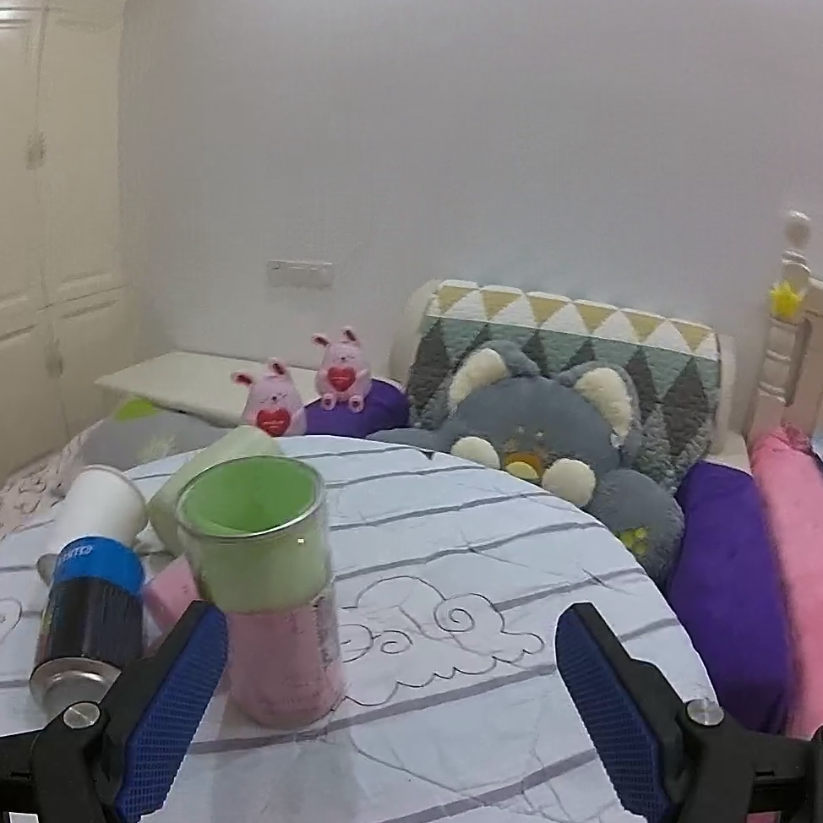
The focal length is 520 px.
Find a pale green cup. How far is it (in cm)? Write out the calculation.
Pixel: (260, 511)
Endpoints: (179, 540), (326, 528)
Size in the image = √((326 - 179)² + (540 - 528)²) = 147 px
Real size ≈ 6.2 cm
Depth = focal length × real size / size in the image = 520 × 6.2 / 147 = 21.9 cm
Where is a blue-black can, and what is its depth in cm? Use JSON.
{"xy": [91, 637], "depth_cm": 22.3}
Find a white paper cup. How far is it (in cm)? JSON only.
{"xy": [105, 504], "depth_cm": 33.8}
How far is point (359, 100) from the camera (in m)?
1.116
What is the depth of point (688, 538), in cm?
68.5
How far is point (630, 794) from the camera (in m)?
0.069
